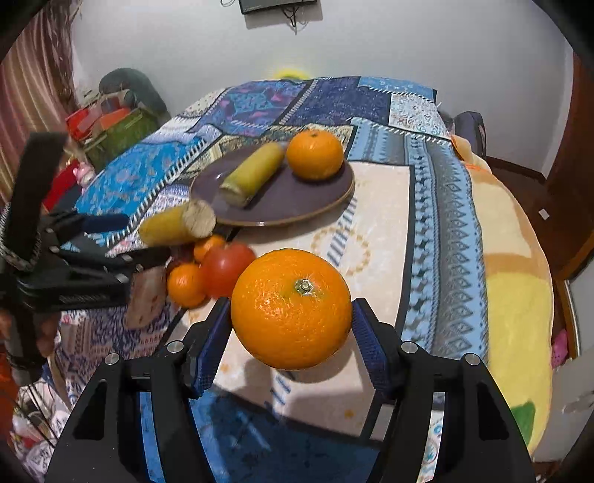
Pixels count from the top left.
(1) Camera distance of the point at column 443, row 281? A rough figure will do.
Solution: Around 0.16m.
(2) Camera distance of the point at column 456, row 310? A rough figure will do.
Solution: Around 0.15m.
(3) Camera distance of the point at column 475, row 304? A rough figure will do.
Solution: Around 0.14m.
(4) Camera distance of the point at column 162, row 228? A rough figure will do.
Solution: Around 0.19m.
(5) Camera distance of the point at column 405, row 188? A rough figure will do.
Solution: Around 0.23m.
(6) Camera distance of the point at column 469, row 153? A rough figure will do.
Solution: Around 0.30m.
